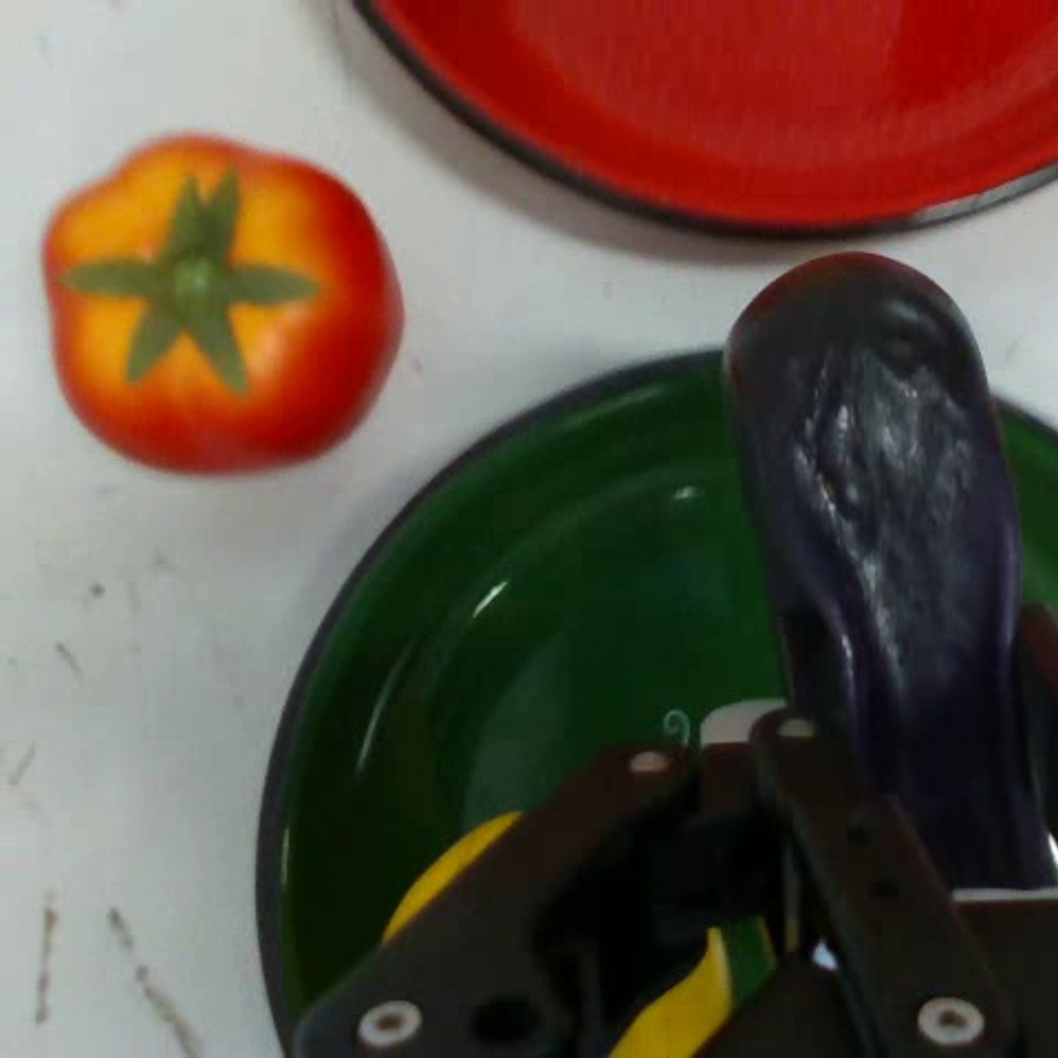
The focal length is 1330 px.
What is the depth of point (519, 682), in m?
0.308
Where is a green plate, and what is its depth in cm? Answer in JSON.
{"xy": [549, 642], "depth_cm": 30.9}
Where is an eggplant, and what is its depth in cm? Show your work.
Position in the image: (893, 552)
Endpoints: (774, 608), (1019, 552)
Span in pixels = √((1019 - 774)² + (608 - 552)²) = 251 px
Actual span ≈ 3.5 cm
Distance from the camera = focal length × actual span / span in pixels = 1330 × 3.5 / 251 = 18.5 cm
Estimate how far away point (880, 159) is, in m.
0.315
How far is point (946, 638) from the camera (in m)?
0.179
